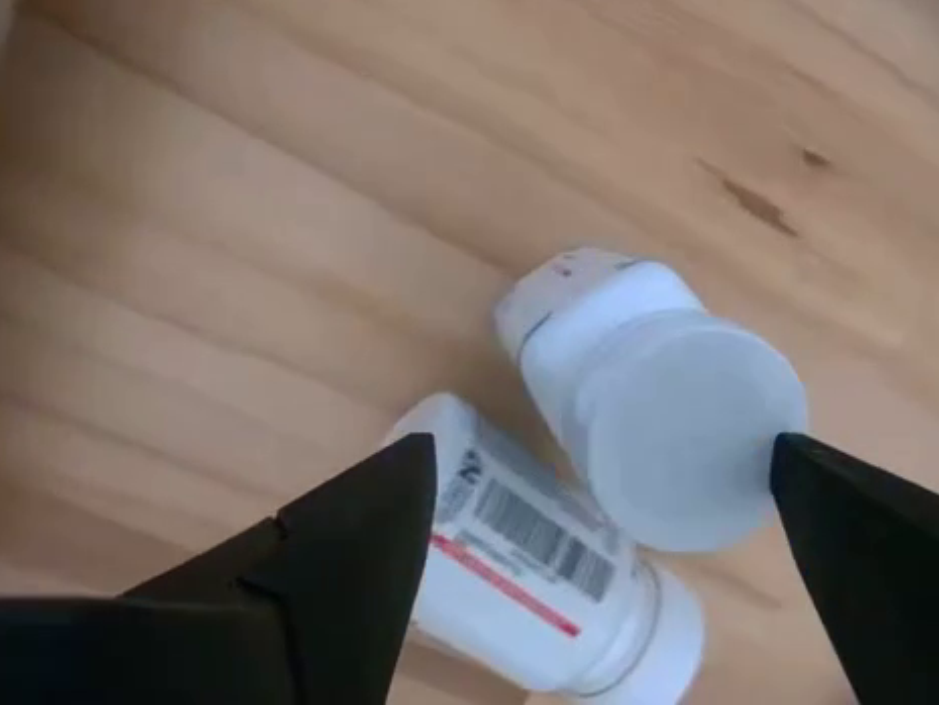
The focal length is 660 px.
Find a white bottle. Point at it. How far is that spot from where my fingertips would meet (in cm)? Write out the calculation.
Where the fingertips would meet: pixel (613, 459), depth ≈ 10.9 cm
White bottle: pixel (669, 394), depth ≈ 10.7 cm
Forward = object depth - fingertip depth = 10.7 - 10.9 = -0.2 cm
Right of the fingertips ≈ 0.9 cm
Down from the fingertips ≈ -1.1 cm
Total distance = √(forward² + right² + down²) = √((-0.2)² + 0.9² + (-1.1)²) = 1.4 cm
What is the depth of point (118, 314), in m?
0.18
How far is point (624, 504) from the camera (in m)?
0.11
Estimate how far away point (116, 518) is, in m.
0.19
